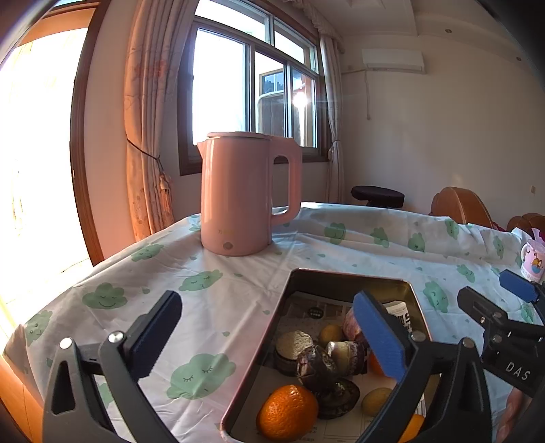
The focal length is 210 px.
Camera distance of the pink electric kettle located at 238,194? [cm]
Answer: Depth: 34.3 cm.
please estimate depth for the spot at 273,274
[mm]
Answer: 310 mm.
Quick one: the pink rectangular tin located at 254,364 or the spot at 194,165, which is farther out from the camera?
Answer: Farther: the spot at 194,165
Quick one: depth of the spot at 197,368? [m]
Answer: Around 0.156 m.
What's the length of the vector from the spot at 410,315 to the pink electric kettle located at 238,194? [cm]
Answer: roughly 30.7 cm
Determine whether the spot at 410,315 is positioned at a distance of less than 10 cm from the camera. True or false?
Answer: False
